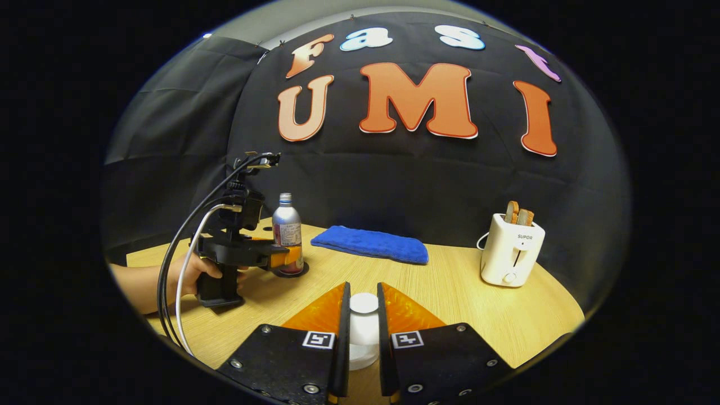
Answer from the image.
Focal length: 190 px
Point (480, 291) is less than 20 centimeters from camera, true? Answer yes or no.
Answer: no
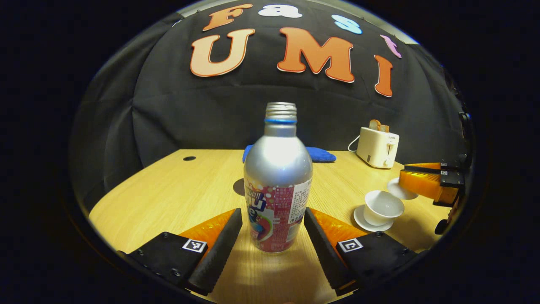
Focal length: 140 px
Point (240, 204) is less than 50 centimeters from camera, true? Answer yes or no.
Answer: yes
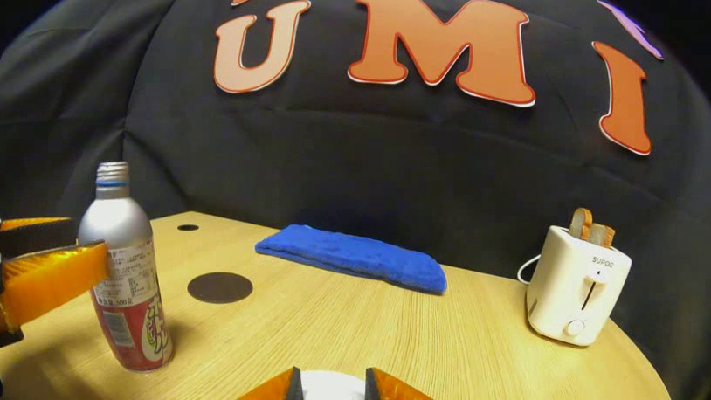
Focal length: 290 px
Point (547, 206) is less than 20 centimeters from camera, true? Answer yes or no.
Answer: no
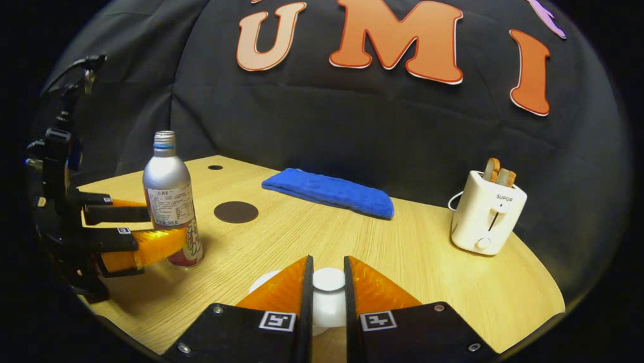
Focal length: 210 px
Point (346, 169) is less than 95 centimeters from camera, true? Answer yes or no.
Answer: yes
